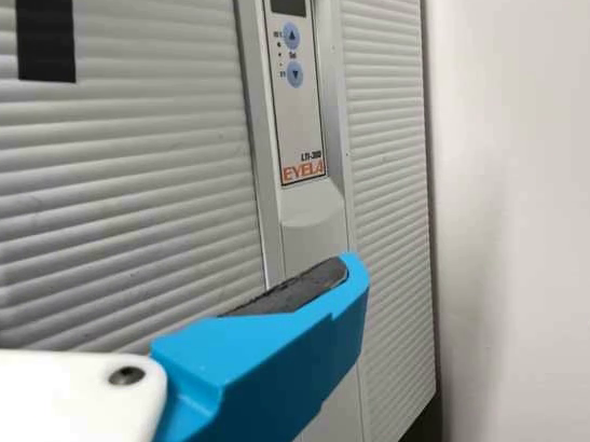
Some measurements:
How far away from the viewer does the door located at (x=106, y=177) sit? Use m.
0.092 m
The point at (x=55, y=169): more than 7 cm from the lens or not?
yes
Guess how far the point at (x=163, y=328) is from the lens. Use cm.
10.4 cm
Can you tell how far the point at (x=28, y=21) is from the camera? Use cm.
8.1 cm
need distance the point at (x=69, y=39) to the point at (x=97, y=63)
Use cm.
0.6 cm
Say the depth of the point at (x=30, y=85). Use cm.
8.2 cm
